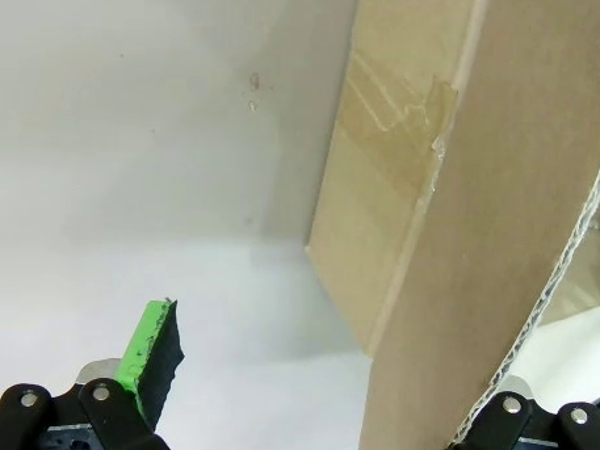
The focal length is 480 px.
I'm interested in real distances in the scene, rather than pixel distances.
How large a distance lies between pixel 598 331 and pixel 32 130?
1.401ft

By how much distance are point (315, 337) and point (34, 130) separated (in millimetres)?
267

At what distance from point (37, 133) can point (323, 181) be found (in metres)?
0.176

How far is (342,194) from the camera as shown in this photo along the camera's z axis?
273 mm

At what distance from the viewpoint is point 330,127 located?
0.287 meters

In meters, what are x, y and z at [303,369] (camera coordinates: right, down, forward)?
(0.004, 0.127, 0.407)

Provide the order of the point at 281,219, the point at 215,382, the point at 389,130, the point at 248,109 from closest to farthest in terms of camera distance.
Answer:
1. the point at 389,130
2. the point at 248,109
3. the point at 281,219
4. the point at 215,382

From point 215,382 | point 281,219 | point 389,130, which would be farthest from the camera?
point 215,382

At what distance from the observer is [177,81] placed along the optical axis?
0.786 ft

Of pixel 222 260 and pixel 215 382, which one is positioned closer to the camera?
pixel 222 260

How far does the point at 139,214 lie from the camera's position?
0.897ft

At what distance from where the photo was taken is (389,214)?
0.220 metres

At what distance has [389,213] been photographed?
0.220 metres

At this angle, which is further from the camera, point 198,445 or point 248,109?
point 198,445

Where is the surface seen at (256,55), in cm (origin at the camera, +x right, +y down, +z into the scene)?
(-2.3, -9.1, 24.6)

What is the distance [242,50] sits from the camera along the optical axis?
0.793 feet

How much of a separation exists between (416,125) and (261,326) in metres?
0.217

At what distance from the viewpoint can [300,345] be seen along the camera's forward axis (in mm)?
387

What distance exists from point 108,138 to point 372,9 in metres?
0.157

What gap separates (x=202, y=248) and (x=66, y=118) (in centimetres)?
12.0

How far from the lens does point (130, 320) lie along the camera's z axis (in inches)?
12.39

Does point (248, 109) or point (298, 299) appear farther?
point (298, 299)

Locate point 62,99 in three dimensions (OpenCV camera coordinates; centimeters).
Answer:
(-12.4, -6.5, 22.1)
